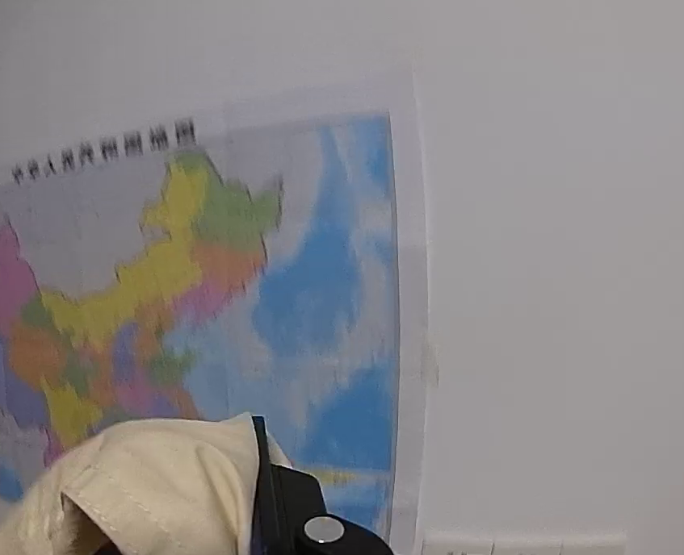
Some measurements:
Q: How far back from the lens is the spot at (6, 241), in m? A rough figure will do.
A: 0.70 m
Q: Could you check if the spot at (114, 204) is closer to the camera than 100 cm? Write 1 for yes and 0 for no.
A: 1
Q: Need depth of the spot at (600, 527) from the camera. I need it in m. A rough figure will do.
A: 0.49 m
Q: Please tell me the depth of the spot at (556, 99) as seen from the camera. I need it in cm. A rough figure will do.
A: 51 cm
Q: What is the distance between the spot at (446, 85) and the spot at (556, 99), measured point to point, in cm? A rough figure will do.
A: 13 cm
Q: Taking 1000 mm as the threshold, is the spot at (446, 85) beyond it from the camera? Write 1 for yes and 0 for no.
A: 0
